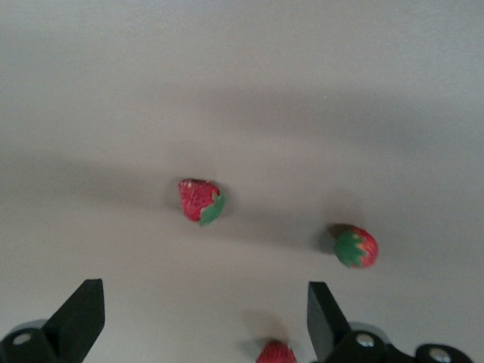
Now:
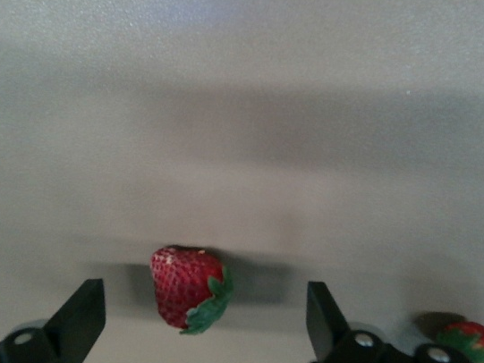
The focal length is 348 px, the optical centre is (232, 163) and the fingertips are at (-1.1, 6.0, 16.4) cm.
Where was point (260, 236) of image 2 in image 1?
[242, 176]
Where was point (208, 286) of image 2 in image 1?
[212, 198]
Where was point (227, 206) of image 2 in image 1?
[223, 156]
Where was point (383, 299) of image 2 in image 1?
[310, 215]
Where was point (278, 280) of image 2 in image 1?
[251, 202]
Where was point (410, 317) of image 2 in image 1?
[325, 226]
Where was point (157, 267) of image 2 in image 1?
[182, 188]
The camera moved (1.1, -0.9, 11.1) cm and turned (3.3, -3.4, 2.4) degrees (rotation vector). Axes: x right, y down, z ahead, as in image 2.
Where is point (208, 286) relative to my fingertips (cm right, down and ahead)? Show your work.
Same point in image 1: (212, 198)
Lens distortion: small
Corrected for the turn = (212, 198) rotated by (-3.3, 3.4, -2.4) degrees = (235, 219)
Disparity in y = 219 - 286 = -67 px
Pixels from centre = 219 - 163 = 56 px
Depth = (focal length × move down - pixels from centre × move ahead) / disparity = (348 × (-0.9) - 56 × 11.1) / (-67) = (-313.2 - 621.6) / (-67) = -934.8 / (-67) = 14.0 cm
Right of the camera = (x - centre x) × depth / focal length = (208 - 232) × 14.0 / 348 = -1.0 cm
Down from the camera = (y - centre y) × depth / focal length = (286 - 163) × 14.0 / 348 = 4.9 cm
Offset = (right, down, depth) - fingertips = (-1.0, 4.9, 14.0) - (-1.1, 6.0, 16.4) = (0.1, -1.1, -2.4) cm
Between the fingers? maybe
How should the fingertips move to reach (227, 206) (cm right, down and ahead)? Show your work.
Same point in image 1: (223, 156)
Lens distortion: small
Corrected for the turn = (223, 156) rotated by (-3.3, 3.4, -2.4) degrees = (244, 176)
Disparity in y = 176 - 206 = -30 px
Pixels from centre = 176 - 163 = 13 px
Depth = (focal length × move down - pixels from centre × move ahead) / disparity = (348 × (-0.9) - 13 × 11.1) / (-30) = (-313.2 - 144.3) / (-30) = -457.5 / (-30) = 15.2 cm
Right of the camera = (x - centre x) × depth / focal length = (227 - 232) × 15.2 / 348 = -0.2 cm
Down from the camera = (y - centre y) × depth / focal length = (206 - 163) × 15.2 / 348 = 1.9 cm
Offset = (right, down, depth) - fingertips = (-0.2, 1.9, 15.2) - (-1.1, 6.0, 16.4) = (0.9, -4.1, -1.2) cm
Between the fingers? no
